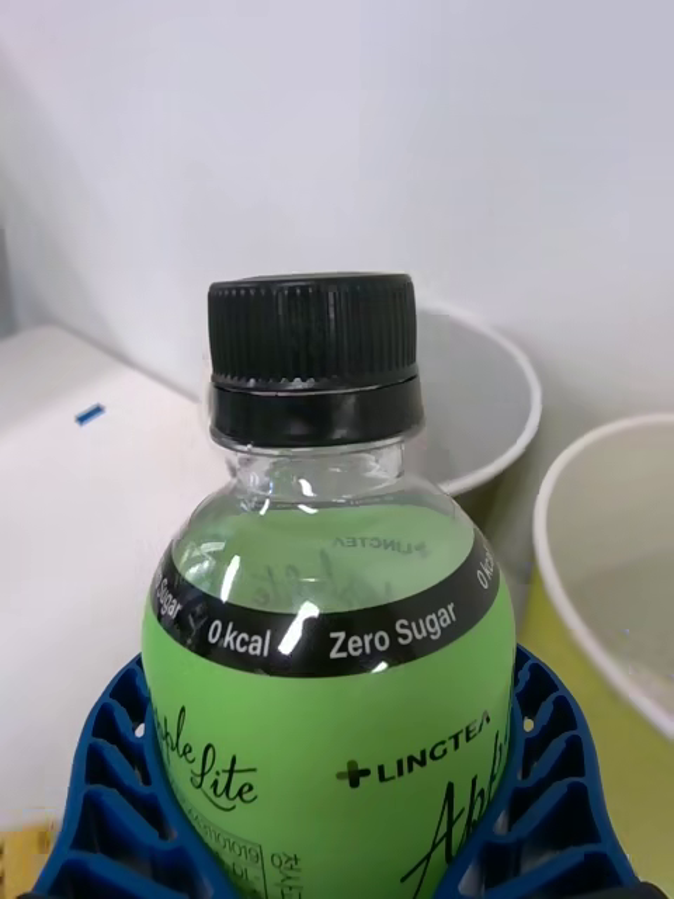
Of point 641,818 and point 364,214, point 364,214 is higher.
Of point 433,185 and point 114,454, point 114,454 is lower.
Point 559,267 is 27.2 cm above the work surface.
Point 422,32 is 38.3 cm above the work surface.
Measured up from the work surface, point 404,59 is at 37.0 cm.
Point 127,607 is 0.0 cm above the work surface.
